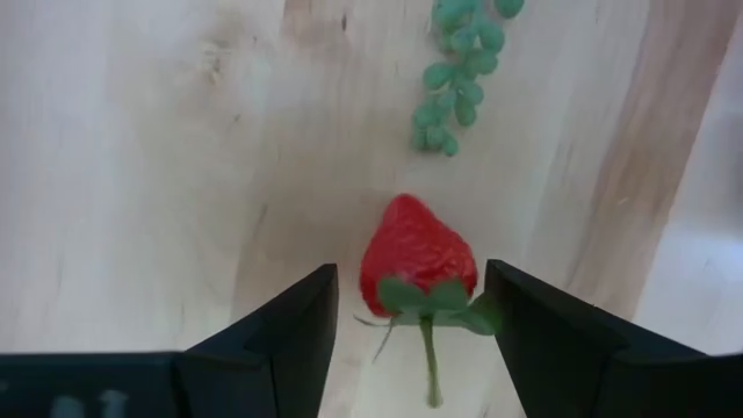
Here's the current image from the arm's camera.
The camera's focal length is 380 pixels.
> To point my fingers straight at the strawberry seen at column 419, row 271, up or down in my image?
(a) down (b) up
(b) up
> Estimate the sideways and vertical offset of the leafy green plant from the gripper's line of sight.
(a) right 2 cm, then up 7 cm (b) right 2 cm, then down 7 cm
(a) right 2 cm, then up 7 cm
> Need depth of the strawberry seen at column 419, row 271 from the camera.
(a) 9 cm (b) 15 cm
(a) 9 cm
